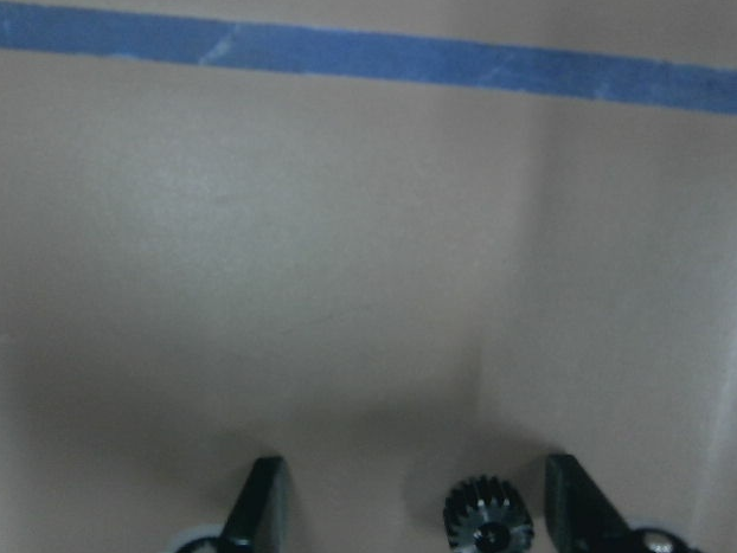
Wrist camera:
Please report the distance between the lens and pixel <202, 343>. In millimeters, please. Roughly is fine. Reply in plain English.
About 139mm.
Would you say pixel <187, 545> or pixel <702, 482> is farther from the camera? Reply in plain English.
I think pixel <702, 482>.
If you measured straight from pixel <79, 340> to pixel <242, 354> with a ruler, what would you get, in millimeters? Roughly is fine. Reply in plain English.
Straight line: 41mm.
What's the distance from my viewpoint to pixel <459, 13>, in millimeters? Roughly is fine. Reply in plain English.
It's roughly 124mm from the lens.
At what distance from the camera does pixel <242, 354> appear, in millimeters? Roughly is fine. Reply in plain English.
It's roughly 140mm from the lens.
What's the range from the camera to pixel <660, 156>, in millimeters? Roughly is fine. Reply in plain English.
The depth is 130mm.
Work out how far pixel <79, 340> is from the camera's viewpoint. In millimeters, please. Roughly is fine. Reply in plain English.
Maybe 139mm.
